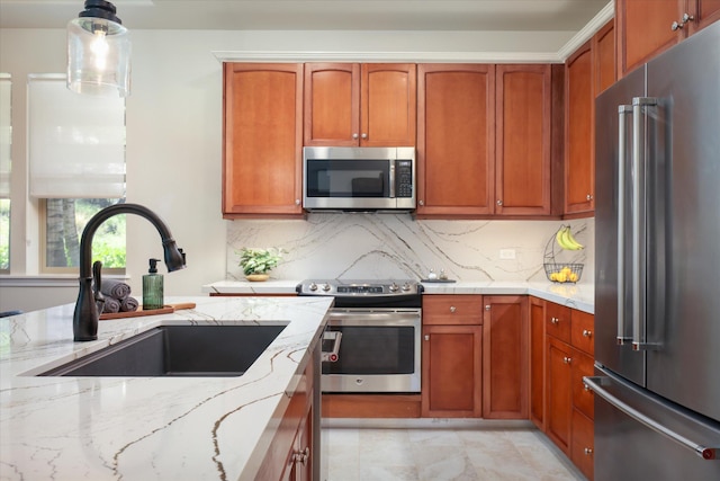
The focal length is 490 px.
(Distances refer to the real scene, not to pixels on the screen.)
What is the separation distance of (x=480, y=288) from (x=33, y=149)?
3268mm

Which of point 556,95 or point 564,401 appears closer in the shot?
point 564,401

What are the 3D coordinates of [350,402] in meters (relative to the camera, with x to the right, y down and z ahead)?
(-0.06, 1.00, 3.05)

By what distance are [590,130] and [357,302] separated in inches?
67.2

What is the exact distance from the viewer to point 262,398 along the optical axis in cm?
76

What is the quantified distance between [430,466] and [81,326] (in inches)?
79.1

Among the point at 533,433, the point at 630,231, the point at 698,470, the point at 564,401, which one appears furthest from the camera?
the point at 533,433

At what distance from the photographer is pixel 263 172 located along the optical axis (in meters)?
3.25

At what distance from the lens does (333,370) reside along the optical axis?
9.94 feet

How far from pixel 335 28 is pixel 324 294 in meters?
1.93

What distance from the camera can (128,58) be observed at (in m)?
1.72

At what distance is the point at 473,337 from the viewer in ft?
10.1

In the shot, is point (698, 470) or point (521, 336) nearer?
point (698, 470)

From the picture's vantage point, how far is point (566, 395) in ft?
8.33

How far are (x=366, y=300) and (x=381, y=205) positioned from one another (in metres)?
0.63

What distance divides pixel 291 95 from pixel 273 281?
49.8 inches

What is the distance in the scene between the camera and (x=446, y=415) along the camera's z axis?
3074mm

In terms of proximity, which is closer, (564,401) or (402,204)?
(564,401)

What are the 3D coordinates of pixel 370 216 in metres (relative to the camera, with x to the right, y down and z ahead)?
(0.08, -0.17, 3.61)

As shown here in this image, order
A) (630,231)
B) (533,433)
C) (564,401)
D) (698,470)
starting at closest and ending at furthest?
(698,470)
(630,231)
(564,401)
(533,433)

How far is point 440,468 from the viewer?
2.57 meters

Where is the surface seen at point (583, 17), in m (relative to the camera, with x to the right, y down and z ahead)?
(1.50, -1.50, 3.33)

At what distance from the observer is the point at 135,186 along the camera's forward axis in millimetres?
3572
